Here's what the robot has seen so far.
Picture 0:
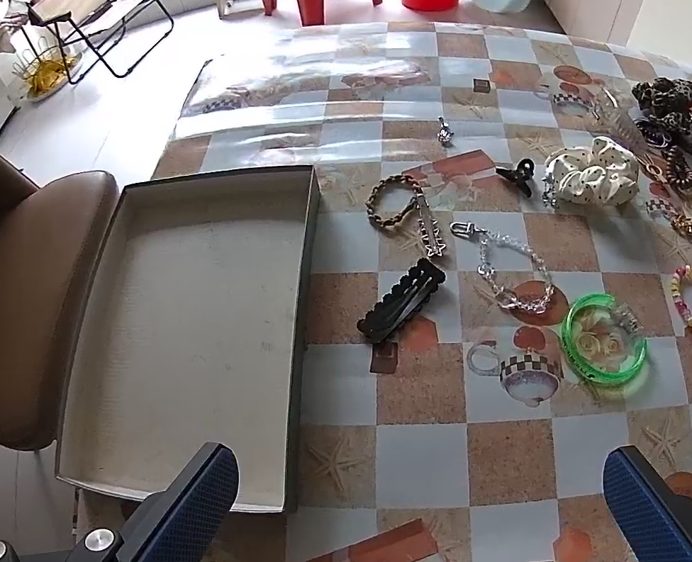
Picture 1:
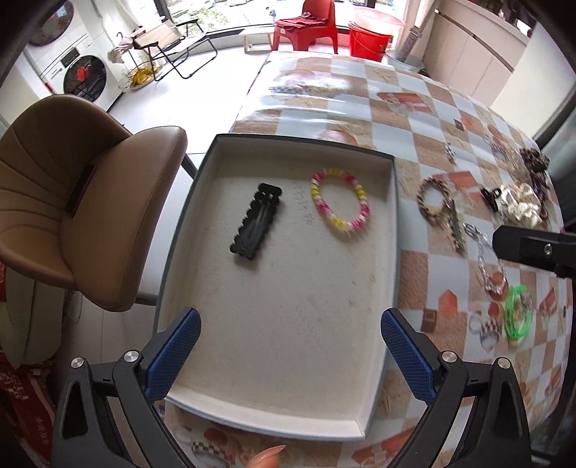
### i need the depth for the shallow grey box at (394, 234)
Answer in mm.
195 millimeters.

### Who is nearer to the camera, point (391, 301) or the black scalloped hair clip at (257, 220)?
Point (391, 301).

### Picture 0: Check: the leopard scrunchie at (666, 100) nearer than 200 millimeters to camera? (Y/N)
N.

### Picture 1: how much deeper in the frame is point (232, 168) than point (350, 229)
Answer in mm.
33 millimeters.

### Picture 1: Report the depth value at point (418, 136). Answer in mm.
266 millimeters.

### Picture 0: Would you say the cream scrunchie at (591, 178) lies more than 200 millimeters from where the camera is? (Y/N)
Y.

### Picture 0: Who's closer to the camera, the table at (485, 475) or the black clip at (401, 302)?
The table.

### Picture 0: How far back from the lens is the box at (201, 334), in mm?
356 millimeters.

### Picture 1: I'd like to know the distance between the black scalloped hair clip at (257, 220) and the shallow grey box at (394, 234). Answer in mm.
136 millimeters.

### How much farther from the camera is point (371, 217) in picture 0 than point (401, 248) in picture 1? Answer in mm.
170 millimeters.

